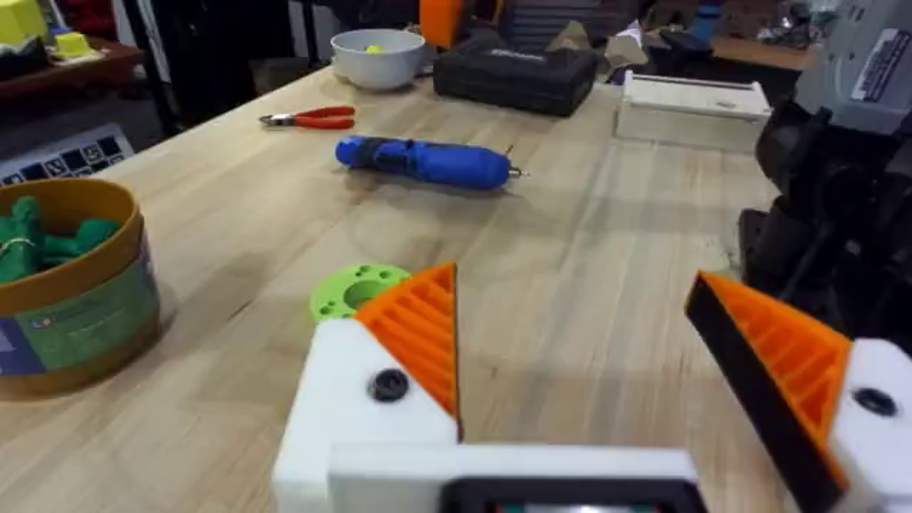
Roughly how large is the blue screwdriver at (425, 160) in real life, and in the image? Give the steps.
Physical span ≈ 22.3 cm
Opposite edges: (336, 148), (522, 174)
Span in pixels = sqrt((522 - 336)^2 + (174 - 148)^2) = 188 px
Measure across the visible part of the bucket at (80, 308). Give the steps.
Physical span ≈ 15.4 cm
Opposite edges: (79, 178), (79, 386)
Span in pixels = 386 - 178 = 208 px
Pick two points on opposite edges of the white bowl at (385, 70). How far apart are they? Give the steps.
Physical span ≈ 13.6 cm
Opposite edges: (334, 59), (421, 59)
Span in pixels = 421 - 334 = 87 px
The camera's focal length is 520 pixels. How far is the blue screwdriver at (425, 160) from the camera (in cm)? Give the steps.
Distance = focal length * physical span / span in pixels = 520 * 22.3 / 188 = 61.7 cm
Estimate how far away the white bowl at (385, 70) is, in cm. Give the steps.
Distance = focal length * physical span / span in pixels = 520 * 13.6 / 87 = 81.3 cm
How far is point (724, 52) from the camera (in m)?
1.502
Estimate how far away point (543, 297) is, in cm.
44.3
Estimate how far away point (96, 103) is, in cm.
305.5
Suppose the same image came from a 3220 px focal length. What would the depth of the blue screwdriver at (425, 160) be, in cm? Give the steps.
Distance = focal length * physical span / span in pixels = 3220 * 22.3 / 188 = 381.9 cm
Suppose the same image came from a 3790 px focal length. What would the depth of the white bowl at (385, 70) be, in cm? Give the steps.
Distance = focal length * physical span / span in pixels = 3790 * 13.6 / 87 = 592.5 cm
